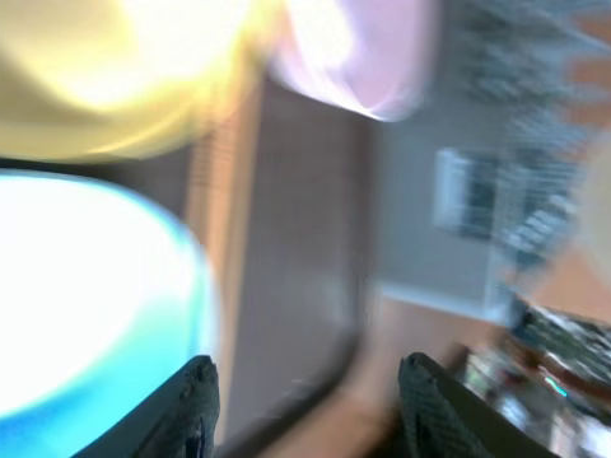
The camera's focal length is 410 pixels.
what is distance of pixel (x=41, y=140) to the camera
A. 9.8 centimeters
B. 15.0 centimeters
B
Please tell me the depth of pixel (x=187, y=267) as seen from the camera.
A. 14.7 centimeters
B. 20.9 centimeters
B
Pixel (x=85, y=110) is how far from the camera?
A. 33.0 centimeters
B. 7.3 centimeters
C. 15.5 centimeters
C
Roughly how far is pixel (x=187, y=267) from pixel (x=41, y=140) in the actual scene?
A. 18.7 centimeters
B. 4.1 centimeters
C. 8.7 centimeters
C
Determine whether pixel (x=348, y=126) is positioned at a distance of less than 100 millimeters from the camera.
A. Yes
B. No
B
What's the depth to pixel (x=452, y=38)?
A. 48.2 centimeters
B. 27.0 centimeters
B
